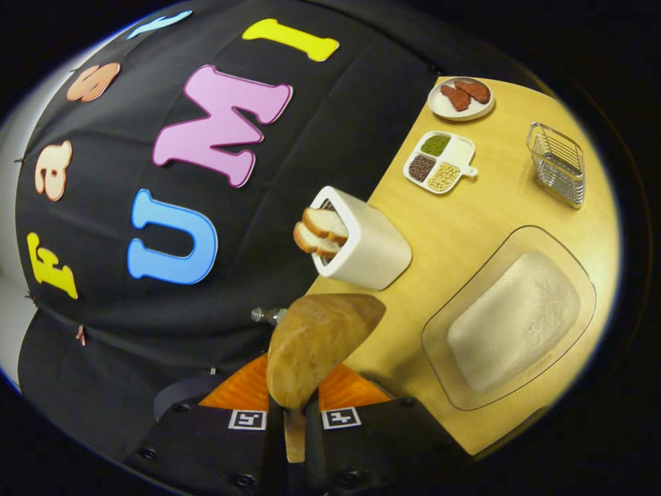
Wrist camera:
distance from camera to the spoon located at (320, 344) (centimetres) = 8.8
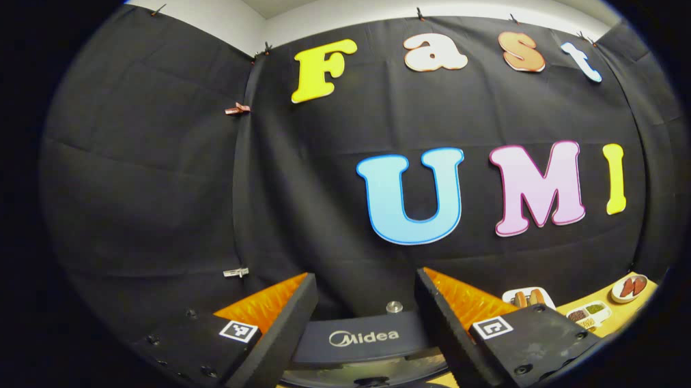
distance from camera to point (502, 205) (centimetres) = 52.3
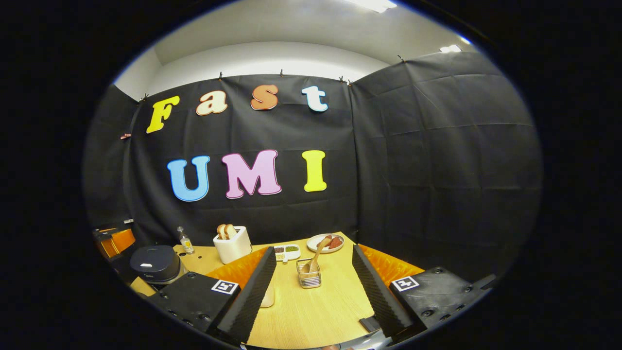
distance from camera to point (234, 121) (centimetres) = 89.3
